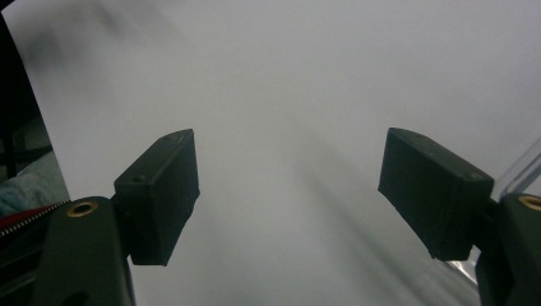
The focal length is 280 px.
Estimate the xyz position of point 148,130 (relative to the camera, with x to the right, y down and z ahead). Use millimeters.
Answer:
(-96, -18, 220)

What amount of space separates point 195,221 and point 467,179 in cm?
14.8

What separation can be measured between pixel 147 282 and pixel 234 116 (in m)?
0.121

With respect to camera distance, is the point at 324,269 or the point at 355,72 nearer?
the point at 324,269

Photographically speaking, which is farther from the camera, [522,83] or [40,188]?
[40,188]

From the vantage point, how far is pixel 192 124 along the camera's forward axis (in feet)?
0.694

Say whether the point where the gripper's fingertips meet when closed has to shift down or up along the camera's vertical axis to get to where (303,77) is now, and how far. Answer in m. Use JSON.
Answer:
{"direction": "up", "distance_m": 0.062}

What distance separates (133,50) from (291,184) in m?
0.219

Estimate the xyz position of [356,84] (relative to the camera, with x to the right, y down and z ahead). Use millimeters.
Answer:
(59, -46, 189)

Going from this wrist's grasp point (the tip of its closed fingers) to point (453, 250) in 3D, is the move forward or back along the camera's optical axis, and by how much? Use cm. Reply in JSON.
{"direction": "back", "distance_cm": 3.5}

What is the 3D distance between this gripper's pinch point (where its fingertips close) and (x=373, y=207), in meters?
0.065

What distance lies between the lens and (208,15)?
0.267 m

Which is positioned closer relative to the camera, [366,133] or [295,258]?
[295,258]

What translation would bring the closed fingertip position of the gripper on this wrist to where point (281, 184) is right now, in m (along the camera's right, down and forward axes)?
(-0.002, 0.013, 0.058)

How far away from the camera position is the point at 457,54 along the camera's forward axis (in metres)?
0.179

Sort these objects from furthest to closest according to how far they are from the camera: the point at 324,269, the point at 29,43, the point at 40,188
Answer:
1. the point at 29,43
2. the point at 40,188
3. the point at 324,269

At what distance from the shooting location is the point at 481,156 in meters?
0.148

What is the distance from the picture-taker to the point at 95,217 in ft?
0.215

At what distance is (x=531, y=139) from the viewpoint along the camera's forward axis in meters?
0.145

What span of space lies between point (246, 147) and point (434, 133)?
4.53 inches

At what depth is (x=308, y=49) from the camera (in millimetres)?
215

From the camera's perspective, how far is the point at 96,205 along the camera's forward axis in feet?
0.228

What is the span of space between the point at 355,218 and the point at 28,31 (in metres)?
0.452

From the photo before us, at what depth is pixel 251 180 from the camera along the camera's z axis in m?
0.177

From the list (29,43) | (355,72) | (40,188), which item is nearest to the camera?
(355,72)

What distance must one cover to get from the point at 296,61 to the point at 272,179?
0.314 feet

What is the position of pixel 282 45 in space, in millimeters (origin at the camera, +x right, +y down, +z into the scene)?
(10, -87, 224)
